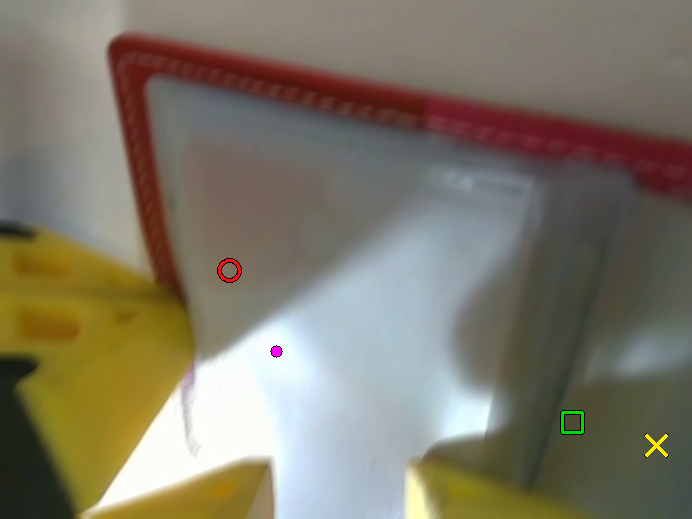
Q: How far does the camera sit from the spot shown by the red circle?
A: 10.2 centimetres
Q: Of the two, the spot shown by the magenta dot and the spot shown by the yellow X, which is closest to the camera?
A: the spot shown by the yellow X
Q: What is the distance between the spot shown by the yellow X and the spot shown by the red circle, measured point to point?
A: 7.1 centimetres
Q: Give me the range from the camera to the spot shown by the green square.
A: 7.7 centimetres
